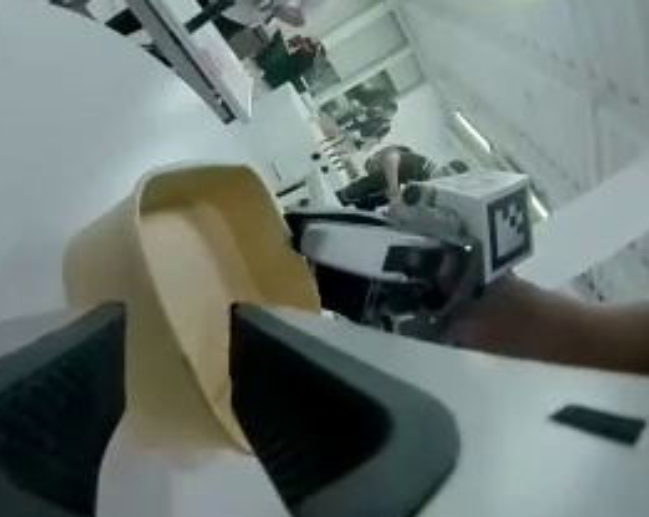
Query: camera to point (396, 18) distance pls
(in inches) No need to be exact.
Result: 198 inches.
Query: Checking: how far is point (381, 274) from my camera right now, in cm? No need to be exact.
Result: 26 centimetres.
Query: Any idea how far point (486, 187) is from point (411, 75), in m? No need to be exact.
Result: 5.93 metres.
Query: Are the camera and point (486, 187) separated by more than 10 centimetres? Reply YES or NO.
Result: YES.
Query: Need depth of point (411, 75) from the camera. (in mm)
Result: 5459 millimetres.
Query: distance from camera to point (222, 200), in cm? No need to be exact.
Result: 24 centimetres.
